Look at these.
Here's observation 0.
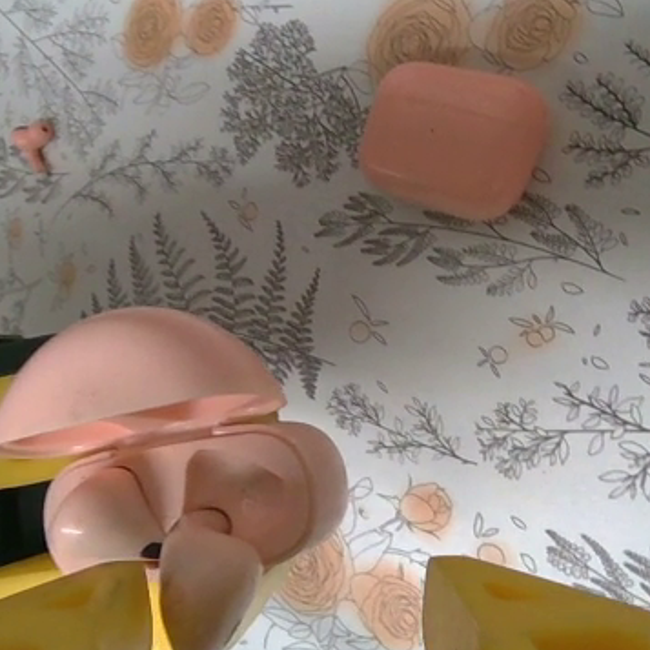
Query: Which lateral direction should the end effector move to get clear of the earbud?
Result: right
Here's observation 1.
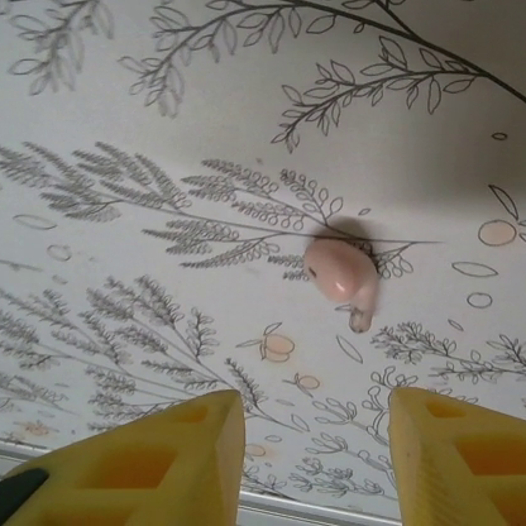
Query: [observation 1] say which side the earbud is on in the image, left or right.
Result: right
